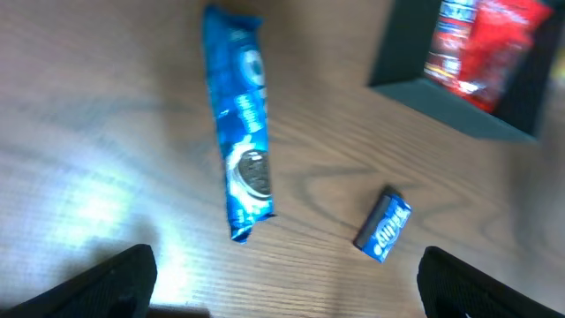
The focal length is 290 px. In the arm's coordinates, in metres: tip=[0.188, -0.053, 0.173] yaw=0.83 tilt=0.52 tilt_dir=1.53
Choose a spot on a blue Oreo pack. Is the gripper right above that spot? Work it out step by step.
Blue Oreo pack: at (234, 64)
Spot straight below the gripper: (201, 171)
Offset right in the picture ≈ 0.022 m
Offset up in the picture ≈ 0.090 m
Picture right, in the arm's axes = (cos(yaw), sin(yaw)) = (cos(0.83), sin(0.83)) = (0.675, 0.738)
Picture up, in the arm's axes = (-sin(yaw), cos(yaw)) = (-0.738, 0.675)
Move = offset right × picture right + offset up × picture up = 0.022 × (0.675, 0.738) + 0.090 × (-0.738, 0.675) = (-0.052, 0.077) m
Target = tip + move = (0.188, -0.053) + (-0.052, 0.077) = (0.136, 0.024) m
Distance to move = √((-0.052)² + 0.077²) = 0.093 m
Lined up (within 0.02 m)? 0.093 ≥ 0.02, so no
